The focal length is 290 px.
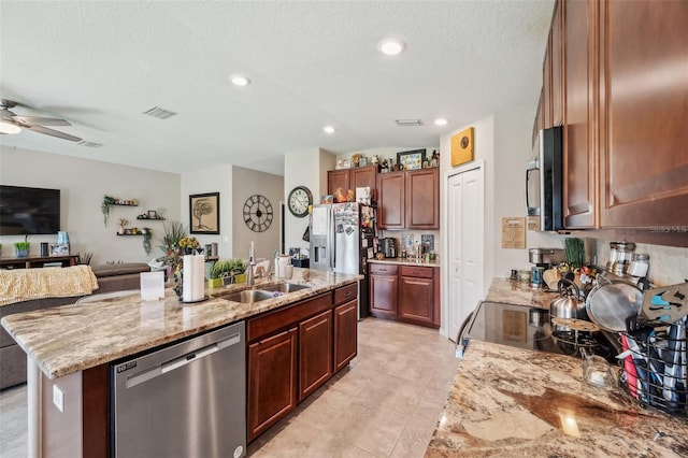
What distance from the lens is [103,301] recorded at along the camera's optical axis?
6.17 ft

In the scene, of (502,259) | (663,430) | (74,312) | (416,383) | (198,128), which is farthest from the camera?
(198,128)

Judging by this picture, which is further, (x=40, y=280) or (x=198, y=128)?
(x=198, y=128)

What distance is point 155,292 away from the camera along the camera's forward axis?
1.89 metres

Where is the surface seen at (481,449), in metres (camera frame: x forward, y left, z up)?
(0.71, -0.33, -0.53)

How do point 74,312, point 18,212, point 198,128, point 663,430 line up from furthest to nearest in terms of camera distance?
1. point 18,212
2. point 198,128
3. point 74,312
4. point 663,430

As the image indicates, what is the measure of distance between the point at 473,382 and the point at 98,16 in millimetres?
2846

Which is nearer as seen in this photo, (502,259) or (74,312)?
(74,312)

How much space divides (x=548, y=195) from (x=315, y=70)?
6.46 ft

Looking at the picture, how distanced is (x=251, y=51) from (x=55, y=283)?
2514 millimetres

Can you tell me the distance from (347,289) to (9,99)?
3958 millimetres

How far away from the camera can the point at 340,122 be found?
11.8ft

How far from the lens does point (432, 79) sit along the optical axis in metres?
2.44

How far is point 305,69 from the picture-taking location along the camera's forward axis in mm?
2344

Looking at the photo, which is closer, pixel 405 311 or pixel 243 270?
pixel 243 270

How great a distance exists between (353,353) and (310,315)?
0.90 m

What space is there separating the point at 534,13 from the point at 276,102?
2.31 meters

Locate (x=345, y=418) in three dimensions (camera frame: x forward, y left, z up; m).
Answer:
(2.15, -0.01, -1.39)

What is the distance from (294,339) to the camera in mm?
2076

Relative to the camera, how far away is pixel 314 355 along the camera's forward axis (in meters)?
2.31

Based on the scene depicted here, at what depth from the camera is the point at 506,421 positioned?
81 cm

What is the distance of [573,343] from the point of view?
1328 millimetres

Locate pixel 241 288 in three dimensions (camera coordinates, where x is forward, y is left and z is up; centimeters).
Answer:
(223, 78, -45)
